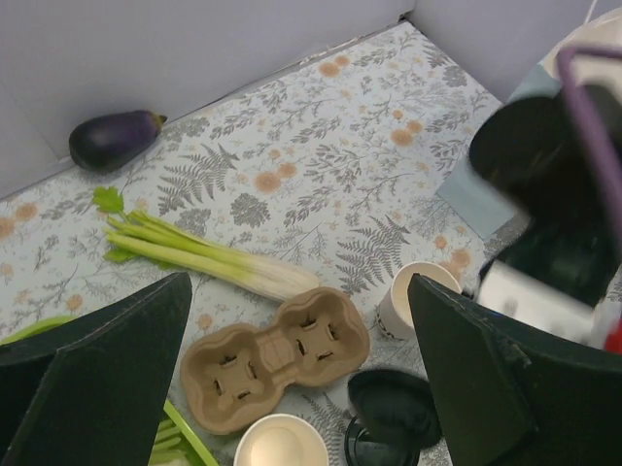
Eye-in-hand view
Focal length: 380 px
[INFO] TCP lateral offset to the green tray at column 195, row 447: 10.5 centimetres to the left.
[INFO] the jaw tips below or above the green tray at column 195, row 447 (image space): Above.
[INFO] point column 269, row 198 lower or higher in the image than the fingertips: Higher.
